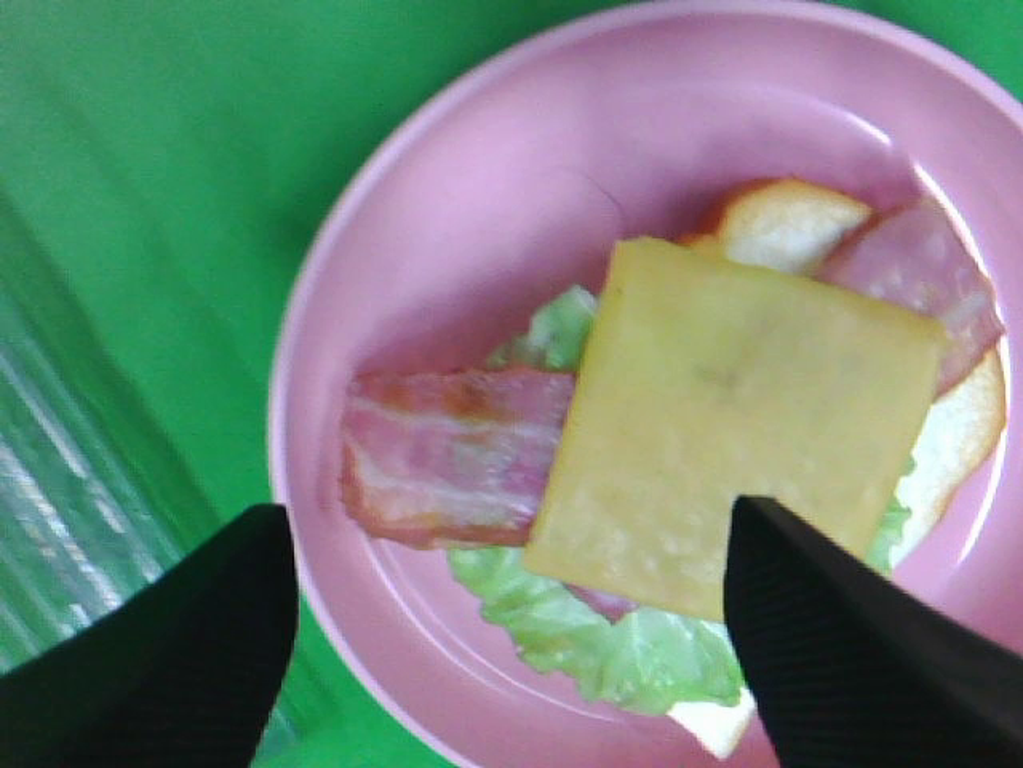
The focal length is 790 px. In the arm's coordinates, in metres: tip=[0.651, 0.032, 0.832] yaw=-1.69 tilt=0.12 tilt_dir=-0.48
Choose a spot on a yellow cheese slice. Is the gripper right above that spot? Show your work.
Yellow cheese slice: at (732, 380)
Where the gripper would land: (490, 406)
Gap right in the image ≈ 0.056 m
Gap up in the image ≈ 0.010 m
Image right, in the arm's axes = (cos(yaw), sin(yaw)) = (cos(-1.69), sin(-1.69)) = (-0.119, -0.993)
Image up, in the arm's axes = (-sin(yaw), cos(yaw)) = (0.993, -0.119)
Move = gap right * image right + gap up * image up = 0.056 * (-0.119, -0.993) + 0.010 * (0.993, -0.119) = (0.003, -0.057) m
New position = tip + move = (0.651, 0.032) + (0.003, -0.057) = (0.654, -0.025) m
Distance to move = sqrt(0.003^2 + (-0.057)^2) = 0.057 m
Lined up (within 0.02 m)? 0.057 >= 0.02, so no
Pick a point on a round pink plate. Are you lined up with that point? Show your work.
Round pink plate: at (598, 135)
Where the gripper would land: (490, 406)
Gap right in the image ≈ 0.027 m
Gap up in the image ≈ 0.064 m
Image right, in the arm's axes = (cos(yaw), sin(yaw)) = (cos(-1.69), sin(-1.69)) = (-0.119, -0.993)
Image up, in the arm's axes = (-sin(yaw), cos(yaw)) = (0.993, -0.119)
Move = gap right * image right + gap up * image up = 0.027 * (-0.119, -0.993) + 0.064 * (0.993, -0.119) = (0.060, -0.034) m
New position = tip + move = (0.651, 0.032) + (0.060, -0.034) = (0.711, -0.002) m
Distance to move = sqrt(0.060^2 + (-0.034)^2) = 0.069 m
Lined up (within 0.02 m)? 0.069 >= 0.02, so no
